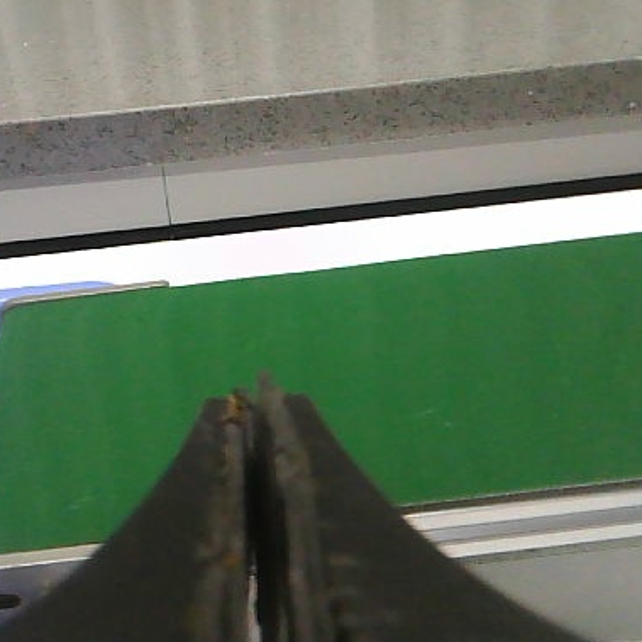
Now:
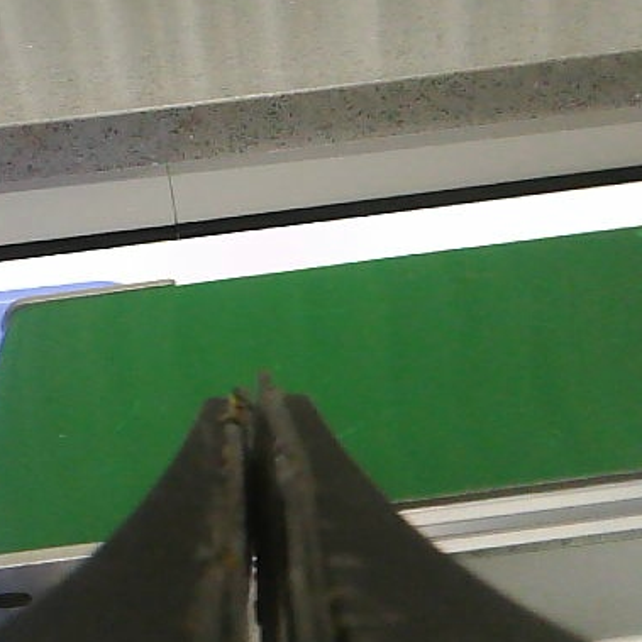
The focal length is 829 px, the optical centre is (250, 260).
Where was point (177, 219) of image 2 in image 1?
[171, 220]
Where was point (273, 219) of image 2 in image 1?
[268, 221]
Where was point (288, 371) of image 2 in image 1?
[283, 374]
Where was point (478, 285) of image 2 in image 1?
[473, 290]
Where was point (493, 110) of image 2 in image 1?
[489, 116]
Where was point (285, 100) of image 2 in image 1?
[281, 103]
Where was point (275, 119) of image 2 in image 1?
[270, 121]
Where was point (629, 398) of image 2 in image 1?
[623, 406]
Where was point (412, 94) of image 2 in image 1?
[408, 98]
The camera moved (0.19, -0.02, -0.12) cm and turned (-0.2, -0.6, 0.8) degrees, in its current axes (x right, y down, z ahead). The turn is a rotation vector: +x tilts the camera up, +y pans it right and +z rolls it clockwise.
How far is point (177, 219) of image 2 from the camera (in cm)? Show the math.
Match in image 1: (171, 220)
Lens distortion: small
With the camera's turn undone = (171, 220) rotated by (0.2, 0.6, -0.8) degrees = (179, 218)
Shift in x = 179 - 177 = 2 px, too small to triangulate
Depth ≈ 56.8 cm
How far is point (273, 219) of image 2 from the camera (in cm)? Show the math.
Match in image 1: (268, 221)
Lens distortion: small
With the camera's turn undone = (268, 221) rotated by (0.2, 0.6, -0.8) degrees = (276, 218)
Shift in x = 276 - 273 = 3 px, too small to triangulate
Depth ≈ 57.5 cm
